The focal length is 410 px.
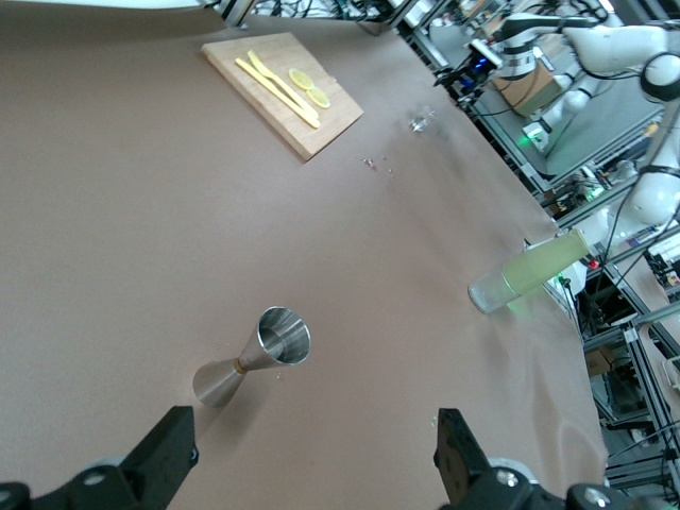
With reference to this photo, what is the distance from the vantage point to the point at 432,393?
591 millimetres

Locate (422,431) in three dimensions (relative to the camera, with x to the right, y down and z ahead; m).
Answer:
(0.102, 0.223, 0.532)

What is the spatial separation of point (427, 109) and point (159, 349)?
128.0 centimetres

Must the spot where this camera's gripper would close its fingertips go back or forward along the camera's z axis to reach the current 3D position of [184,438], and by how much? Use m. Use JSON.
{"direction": "back", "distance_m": 0.022}

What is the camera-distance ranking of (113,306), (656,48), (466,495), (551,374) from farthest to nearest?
(656,48) > (551,374) > (113,306) > (466,495)

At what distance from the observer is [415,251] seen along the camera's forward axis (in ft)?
2.591

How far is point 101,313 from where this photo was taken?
13.49 inches

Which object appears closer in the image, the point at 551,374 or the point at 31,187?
the point at 31,187

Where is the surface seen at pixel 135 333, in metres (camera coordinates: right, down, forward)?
(-0.180, 0.063, 0.353)

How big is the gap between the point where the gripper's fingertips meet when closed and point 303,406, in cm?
28.2

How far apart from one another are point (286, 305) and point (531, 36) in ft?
3.653

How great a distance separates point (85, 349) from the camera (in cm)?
32.1

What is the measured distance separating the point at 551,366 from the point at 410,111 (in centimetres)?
82.2

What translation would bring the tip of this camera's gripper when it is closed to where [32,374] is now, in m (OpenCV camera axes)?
(-0.211, 0.019, 0.125)

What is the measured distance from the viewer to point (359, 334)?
552 millimetres

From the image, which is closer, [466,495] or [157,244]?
[466,495]

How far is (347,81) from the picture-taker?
1.035 meters

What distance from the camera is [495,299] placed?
816 mm

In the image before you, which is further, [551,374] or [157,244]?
[551,374]

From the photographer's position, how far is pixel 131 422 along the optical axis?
0.316 meters

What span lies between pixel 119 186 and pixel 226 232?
12.2 cm

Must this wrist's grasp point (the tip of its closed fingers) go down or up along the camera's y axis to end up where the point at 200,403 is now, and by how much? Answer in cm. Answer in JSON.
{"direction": "down", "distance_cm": 6.4}

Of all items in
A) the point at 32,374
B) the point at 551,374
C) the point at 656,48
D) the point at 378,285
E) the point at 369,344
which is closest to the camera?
the point at 32,374

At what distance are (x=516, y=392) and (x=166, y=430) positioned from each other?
0.760 m

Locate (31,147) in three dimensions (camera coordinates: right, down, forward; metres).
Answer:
(-0.291, -0.105, 0.379)

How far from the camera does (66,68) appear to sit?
454 mm

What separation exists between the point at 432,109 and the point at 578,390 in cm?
100.6
